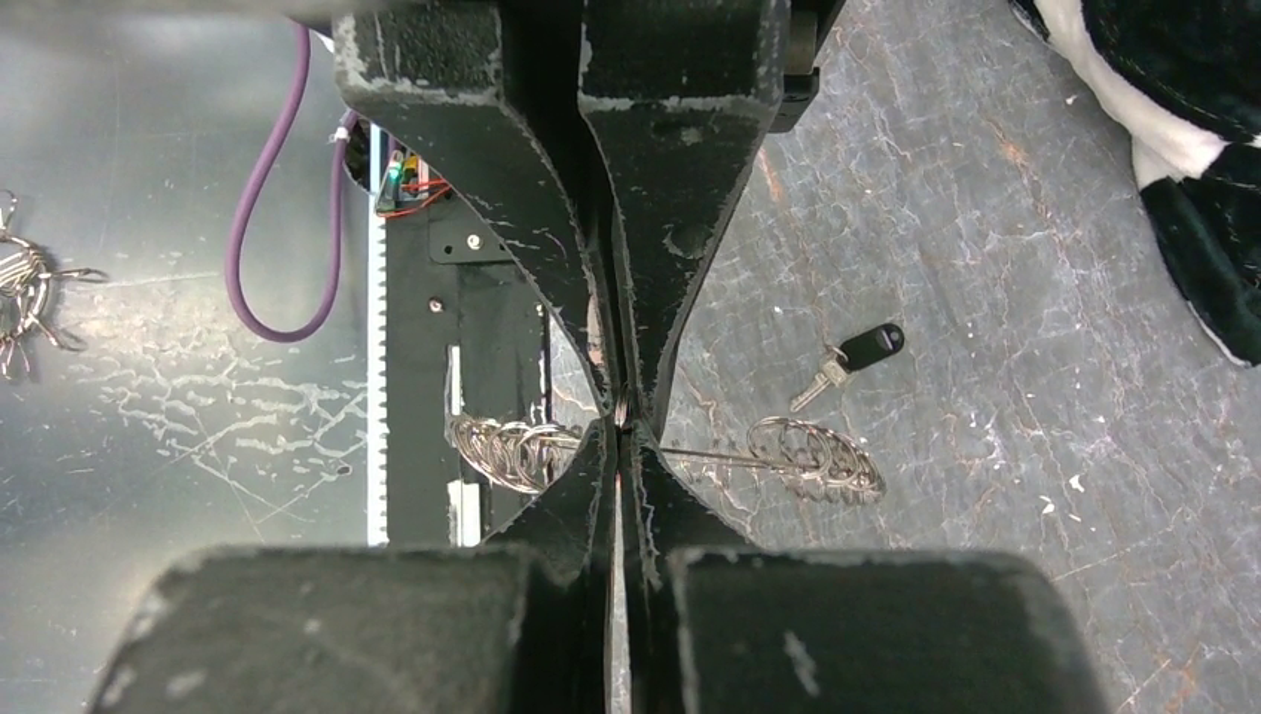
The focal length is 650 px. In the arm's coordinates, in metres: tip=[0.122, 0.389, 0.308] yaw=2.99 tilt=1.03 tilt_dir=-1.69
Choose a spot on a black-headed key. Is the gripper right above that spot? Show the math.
Black-headed key: at (851, 362)
Going straight down, the gripper lands at: (646, 443)
Gap right in the image ≈ 0.140 m
Gap up in the image ≈ 0.055 m
Image right, in the arm's axes = (cos(yaw), sin(yaw)) = (cos(2.99), sin(2.99)) = (-0.989, 0.151)
Image up, in the arm's axes = (-sin(yaw), cos(yaw)) = (-0.151, -0.989)
Move = gap right × image right + gap up × image up = 0.140 × (-0.989, 0.151) + 0.055 × (-0.151, -0.989) = (-0.147, -0.033) m
New position = tip + move = (0.122, 0.389) + (-0.147, -0.033) = (-0.025, 0.356) m
Distance to move = √((-0.147)² + (-0.033)²) = 0.151 m
Lined up (within 0.02 m)? 0.151 ≥ 0.02, so no
